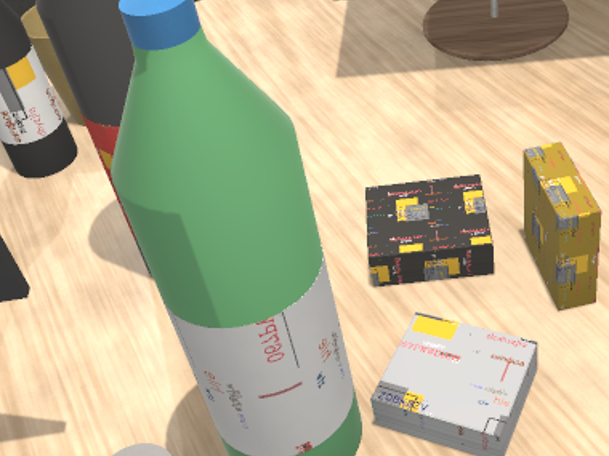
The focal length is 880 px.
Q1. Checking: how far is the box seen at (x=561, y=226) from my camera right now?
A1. About 55.1 cm

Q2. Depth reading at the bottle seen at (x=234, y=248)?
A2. About 40.3 cm

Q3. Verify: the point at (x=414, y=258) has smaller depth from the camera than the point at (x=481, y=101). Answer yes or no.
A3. Yes

